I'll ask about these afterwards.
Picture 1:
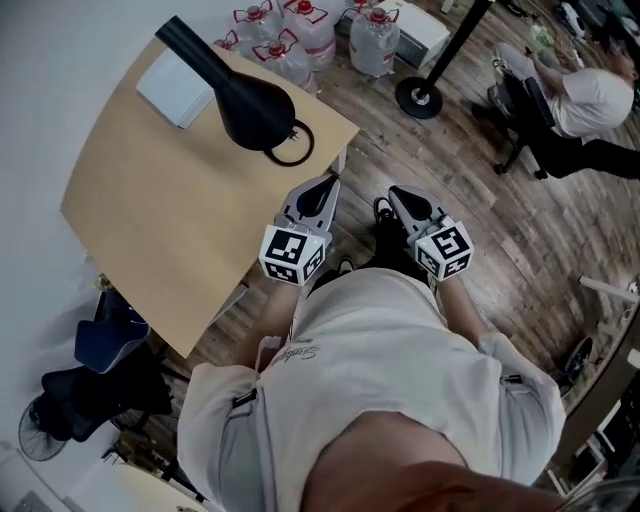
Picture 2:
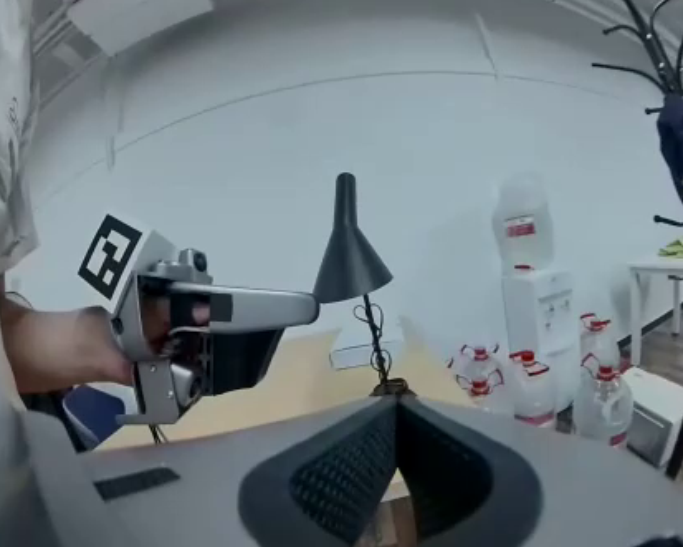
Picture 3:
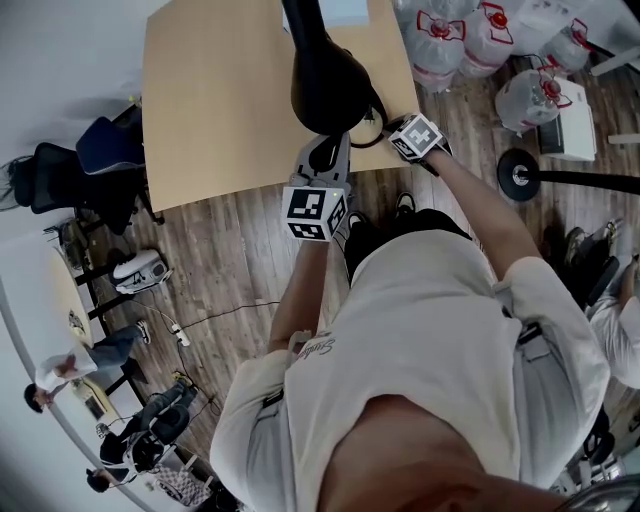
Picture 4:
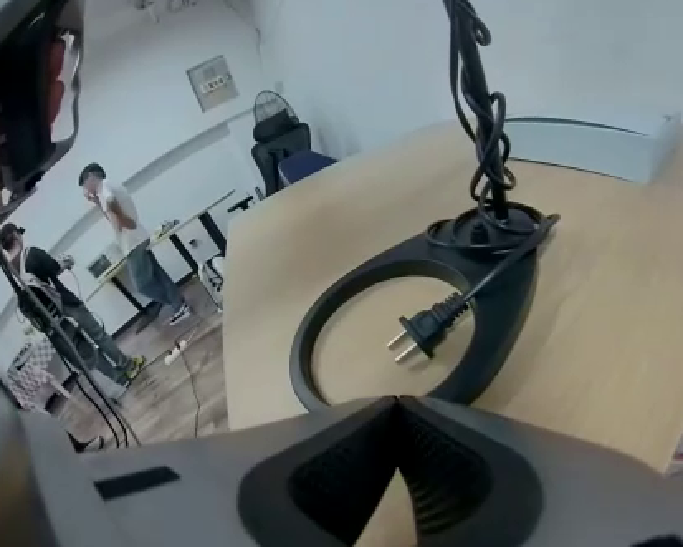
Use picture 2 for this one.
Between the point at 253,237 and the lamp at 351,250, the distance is 1.1 m.
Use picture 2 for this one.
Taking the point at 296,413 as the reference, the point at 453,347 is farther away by 0.7 m.
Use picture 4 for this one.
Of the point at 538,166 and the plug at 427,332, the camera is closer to the plug at 427,332.
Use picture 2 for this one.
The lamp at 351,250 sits 0.4 m from the camera.
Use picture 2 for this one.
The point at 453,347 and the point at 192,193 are 1.7 m apart.
